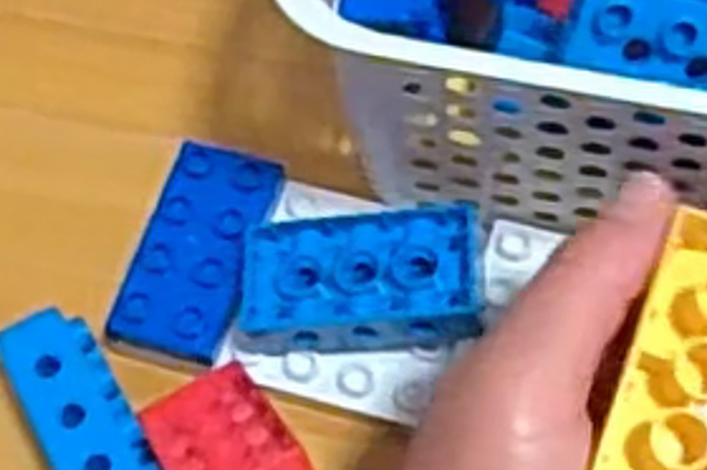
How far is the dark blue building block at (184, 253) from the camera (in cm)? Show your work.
Endpoints: (237, 151), (160, 355)
True size ≈ 6.2 cm
Size in the image = √((237 − 160)² + (355 − 151)²) = 218 px
Focal length ≈ 1530 px
Distance = focal length × true size / size in the image = 1530 × 6.2 / 218 = 43.5 cm
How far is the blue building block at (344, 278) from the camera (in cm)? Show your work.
Endpoints: (240, 286), (481, 277)
True size ≈ 6.6 cm
Size in the image = √((481 − 240)² + (286 − 277)²) = 241 px
Distance = focal length × true size / size in the image = 1530 × 6.6 / 241 = 41.9 cm
